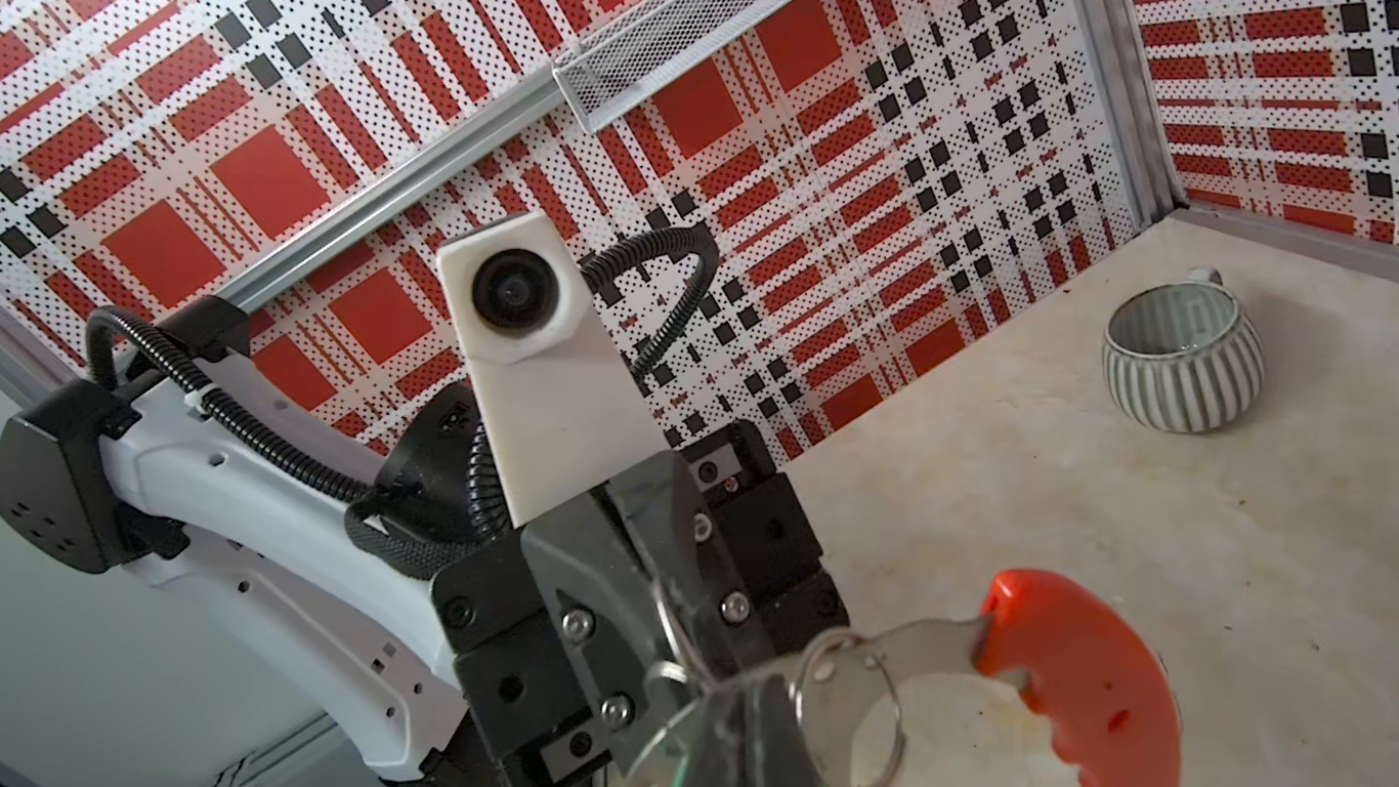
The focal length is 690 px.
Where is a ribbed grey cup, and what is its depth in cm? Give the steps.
Position in the image: (1153, 364)
Endpoints: (1151, 290), (1212, 428)
Size in the image = sqrt((1212 - 1151)**2 + (428 - 290)**2) = 151 px
Real size ~ 10.7 cm
Depth = focal length * real size / size in the image = 690 * 10.7 / 151 = 48.9 cm
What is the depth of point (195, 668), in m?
0.782
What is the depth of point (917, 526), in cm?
58.4
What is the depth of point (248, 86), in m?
0.585
